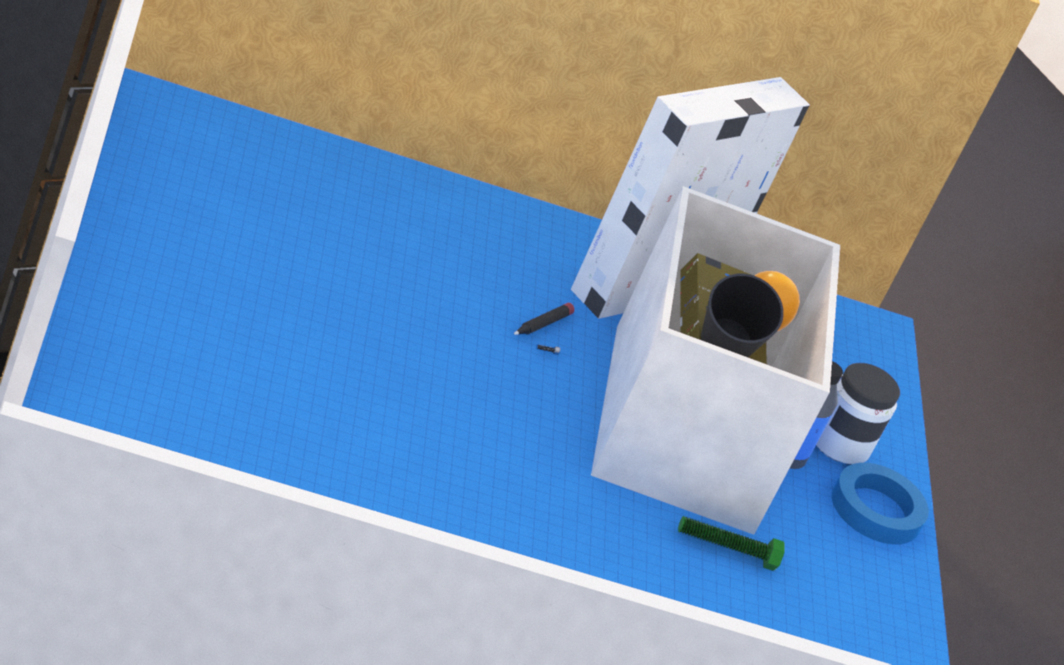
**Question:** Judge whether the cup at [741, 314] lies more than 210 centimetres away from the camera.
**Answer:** Yes

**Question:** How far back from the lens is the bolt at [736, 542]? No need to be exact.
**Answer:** It's about 338 centimetres away.

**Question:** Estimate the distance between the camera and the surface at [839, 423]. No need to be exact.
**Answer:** It's roughly 357 centimetres from the lens.

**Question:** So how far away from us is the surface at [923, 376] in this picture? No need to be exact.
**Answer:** That's 538 centimetres.

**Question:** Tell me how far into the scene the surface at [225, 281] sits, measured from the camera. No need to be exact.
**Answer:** Close to 347 centimetres.

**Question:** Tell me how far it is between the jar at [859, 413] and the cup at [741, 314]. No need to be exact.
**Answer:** I get 22 centimetres.

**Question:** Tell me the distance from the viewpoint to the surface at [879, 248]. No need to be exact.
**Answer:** Its depth is about 406 centimetres.

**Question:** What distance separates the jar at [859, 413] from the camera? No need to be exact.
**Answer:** Roughly 356 centimetres.

